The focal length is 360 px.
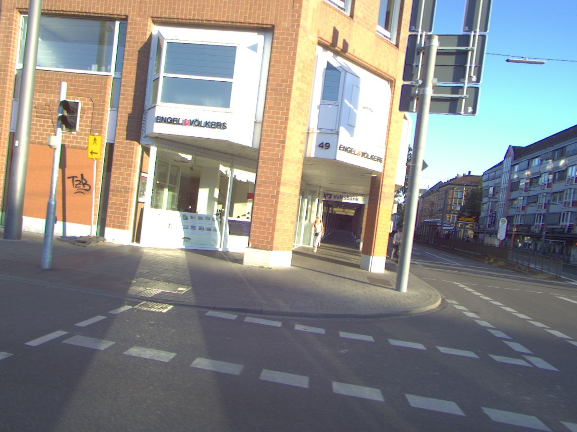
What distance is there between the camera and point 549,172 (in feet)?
181

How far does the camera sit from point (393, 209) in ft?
53.2

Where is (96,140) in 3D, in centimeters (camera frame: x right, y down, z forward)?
(-528, -200, 959)

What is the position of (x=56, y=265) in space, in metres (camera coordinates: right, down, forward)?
(-4.76, 0.97, 7.07)

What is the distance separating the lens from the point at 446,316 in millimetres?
7228

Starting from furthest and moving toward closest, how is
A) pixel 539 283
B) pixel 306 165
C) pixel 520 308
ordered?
pixel 539 283 > pixel 306 165 > pixel 520 308

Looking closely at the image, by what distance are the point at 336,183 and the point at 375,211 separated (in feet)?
14.7

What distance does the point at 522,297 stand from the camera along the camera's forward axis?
11.4 m

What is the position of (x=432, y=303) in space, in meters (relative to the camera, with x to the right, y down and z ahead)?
(3.25, 1.90, 8.13)

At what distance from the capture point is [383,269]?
13.0 meters

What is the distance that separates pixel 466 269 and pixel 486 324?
523 inches

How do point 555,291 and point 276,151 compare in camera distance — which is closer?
point 276,151

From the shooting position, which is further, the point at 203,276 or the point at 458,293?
the point at 458,293

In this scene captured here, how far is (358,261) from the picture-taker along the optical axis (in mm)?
15329

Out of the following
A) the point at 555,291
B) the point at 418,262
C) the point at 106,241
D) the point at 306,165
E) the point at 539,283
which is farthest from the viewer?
the point at 418,262

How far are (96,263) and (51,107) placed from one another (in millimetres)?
5942

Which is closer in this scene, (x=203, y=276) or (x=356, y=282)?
(x=203, y=276)

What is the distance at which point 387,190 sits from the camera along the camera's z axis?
508 inches

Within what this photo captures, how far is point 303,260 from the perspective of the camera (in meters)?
12.7

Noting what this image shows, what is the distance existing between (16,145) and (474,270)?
19.8 meters

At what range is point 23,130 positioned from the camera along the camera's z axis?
9151 millimetres

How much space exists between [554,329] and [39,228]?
13.5 m

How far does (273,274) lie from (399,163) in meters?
7.60
